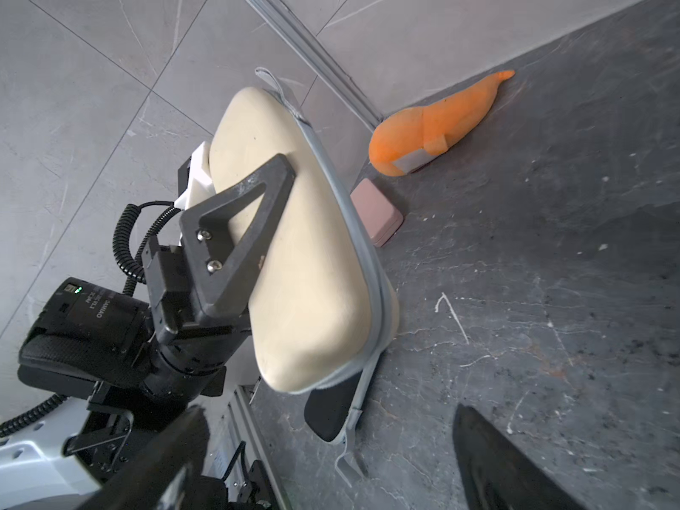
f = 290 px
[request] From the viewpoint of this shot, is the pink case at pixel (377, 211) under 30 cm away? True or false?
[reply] false
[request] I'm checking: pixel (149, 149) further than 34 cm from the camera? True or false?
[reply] true
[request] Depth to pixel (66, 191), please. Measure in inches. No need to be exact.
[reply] It's roughly 19 in from the lens.
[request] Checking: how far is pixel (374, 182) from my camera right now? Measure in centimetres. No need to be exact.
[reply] That's 61 cm.
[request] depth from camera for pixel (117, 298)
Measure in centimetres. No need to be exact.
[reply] Pixel (117, 298) sits about 19 cm away.
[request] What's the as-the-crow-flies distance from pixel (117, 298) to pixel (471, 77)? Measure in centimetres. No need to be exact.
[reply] Straight line: 61 cm.
